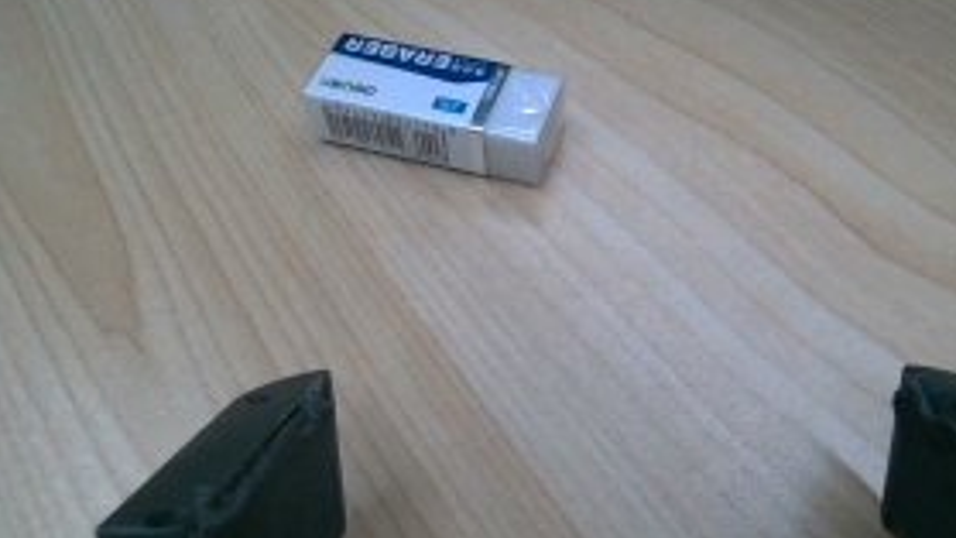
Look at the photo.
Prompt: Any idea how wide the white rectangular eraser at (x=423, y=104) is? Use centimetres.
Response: 1.9cm

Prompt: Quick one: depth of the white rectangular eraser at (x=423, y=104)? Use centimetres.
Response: 12.6cm

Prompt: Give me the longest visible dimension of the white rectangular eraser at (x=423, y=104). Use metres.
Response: 0.044m

